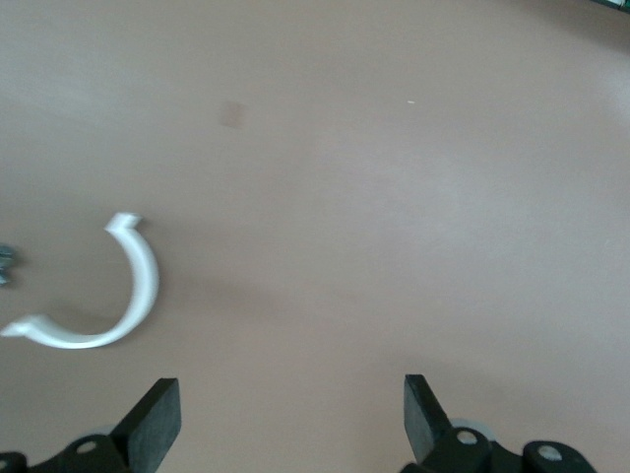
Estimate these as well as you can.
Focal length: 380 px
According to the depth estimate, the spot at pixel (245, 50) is 45.2 cm from the camera.
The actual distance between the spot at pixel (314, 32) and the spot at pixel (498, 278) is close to 39.2 cm.
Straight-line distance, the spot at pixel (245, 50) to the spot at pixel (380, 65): 16.4 cm.
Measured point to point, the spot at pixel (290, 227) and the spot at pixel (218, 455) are 31.6 cm apart.
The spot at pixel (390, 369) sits 50.7 cm from the camera.
